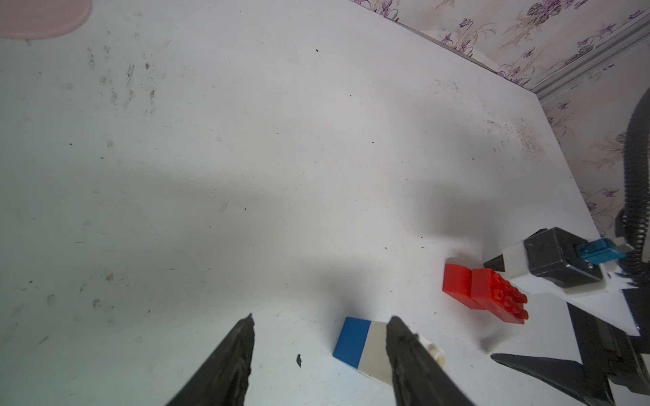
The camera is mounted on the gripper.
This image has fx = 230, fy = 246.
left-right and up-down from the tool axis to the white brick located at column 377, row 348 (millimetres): right: 37; down: 64
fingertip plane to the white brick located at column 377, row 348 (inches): 1.3
